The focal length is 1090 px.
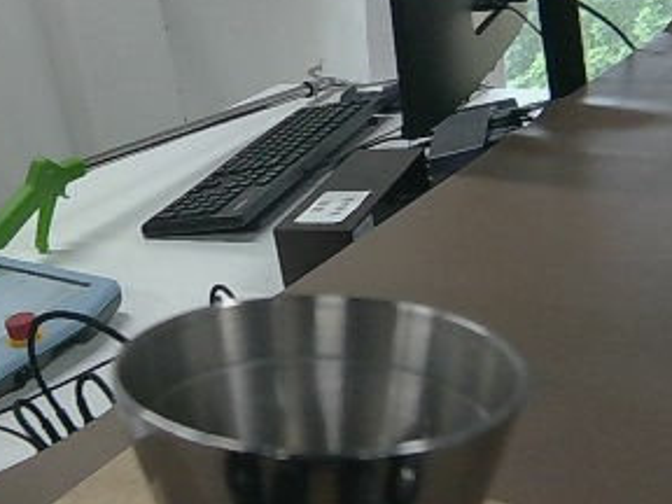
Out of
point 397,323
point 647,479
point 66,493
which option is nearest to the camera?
point 397,323

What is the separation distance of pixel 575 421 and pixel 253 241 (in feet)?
2.033

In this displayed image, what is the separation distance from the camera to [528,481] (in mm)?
547

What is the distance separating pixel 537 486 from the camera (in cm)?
54.5

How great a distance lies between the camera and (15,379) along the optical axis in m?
0.914

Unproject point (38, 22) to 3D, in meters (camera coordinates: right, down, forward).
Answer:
(-0.735, -0.568, 2.605)

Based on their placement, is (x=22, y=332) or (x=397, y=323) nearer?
(x=397, y=323)

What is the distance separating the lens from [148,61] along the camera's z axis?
2496 mm

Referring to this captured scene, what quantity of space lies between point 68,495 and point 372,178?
619 mm

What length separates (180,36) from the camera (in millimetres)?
2475

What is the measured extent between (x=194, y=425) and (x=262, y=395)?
0.034ft

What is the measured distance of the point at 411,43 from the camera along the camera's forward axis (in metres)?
0.953

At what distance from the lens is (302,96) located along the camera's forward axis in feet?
5.526

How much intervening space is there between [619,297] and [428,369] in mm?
590

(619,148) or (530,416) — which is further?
(619,148)

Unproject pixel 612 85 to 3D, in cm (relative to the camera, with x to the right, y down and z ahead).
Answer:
(29.0, -17.7, 117.0)

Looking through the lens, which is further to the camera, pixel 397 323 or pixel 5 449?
pixel 5 449

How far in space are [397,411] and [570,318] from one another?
0.562 meters

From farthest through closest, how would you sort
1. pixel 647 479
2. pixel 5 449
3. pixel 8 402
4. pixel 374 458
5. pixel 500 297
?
1. pixel 8 402
2. pixel 5 449
3. pixel 500 297
4. pixel 647 479
5. pixel 374 458

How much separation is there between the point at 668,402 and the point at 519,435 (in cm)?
8.1

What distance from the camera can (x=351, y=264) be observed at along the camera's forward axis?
821mm

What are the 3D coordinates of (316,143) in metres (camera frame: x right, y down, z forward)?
(-0.025, -0.139, 1.386)

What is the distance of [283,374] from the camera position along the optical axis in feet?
0.486
